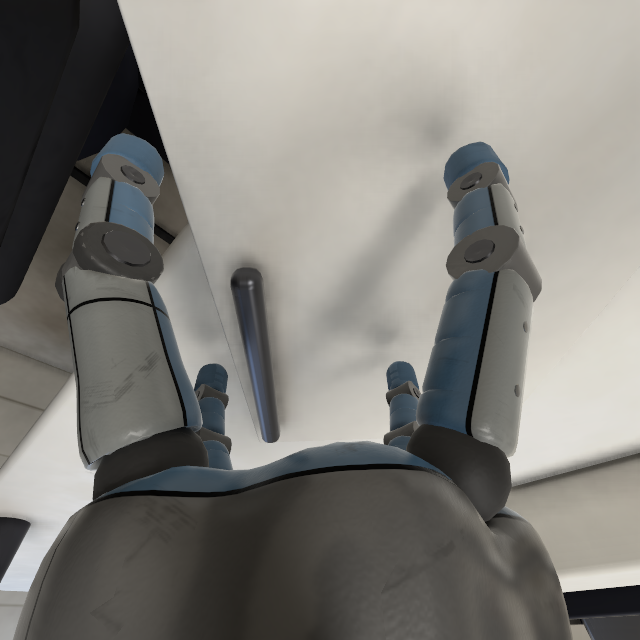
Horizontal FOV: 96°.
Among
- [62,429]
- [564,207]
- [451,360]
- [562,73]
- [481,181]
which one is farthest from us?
[62,429]

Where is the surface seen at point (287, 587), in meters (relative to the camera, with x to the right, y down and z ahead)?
(-0.003, 0.024, 0.025)

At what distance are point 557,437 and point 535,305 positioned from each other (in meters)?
0.202

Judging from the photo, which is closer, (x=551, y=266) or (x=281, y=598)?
(x=281, y=598)

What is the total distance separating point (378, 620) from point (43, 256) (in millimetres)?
1377

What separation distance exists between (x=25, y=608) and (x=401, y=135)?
0.139 meters

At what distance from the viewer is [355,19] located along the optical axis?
8.4 cm

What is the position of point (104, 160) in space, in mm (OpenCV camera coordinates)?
(-51, -38, 68)

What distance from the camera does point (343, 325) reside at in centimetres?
16.6

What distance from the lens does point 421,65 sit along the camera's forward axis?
0.091 metres

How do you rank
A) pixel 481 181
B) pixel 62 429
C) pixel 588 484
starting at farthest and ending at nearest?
pixel 588 484
pixel 62 429
pixel 481 181

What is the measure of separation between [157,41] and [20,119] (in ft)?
0.598

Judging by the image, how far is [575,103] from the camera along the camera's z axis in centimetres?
9.9

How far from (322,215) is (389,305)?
6.3cm

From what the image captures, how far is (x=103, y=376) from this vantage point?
4.4cm

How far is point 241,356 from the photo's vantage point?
18.1cm

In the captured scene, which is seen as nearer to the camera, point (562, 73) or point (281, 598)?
point (281, 598)

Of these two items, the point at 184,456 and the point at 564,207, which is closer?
the point at 184,456

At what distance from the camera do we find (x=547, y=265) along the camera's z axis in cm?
14.3

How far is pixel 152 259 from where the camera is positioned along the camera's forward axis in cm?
6.1

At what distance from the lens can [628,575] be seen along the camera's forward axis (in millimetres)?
290

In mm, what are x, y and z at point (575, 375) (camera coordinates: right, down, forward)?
(189, 41, 211)

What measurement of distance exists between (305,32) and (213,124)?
0.132 ft
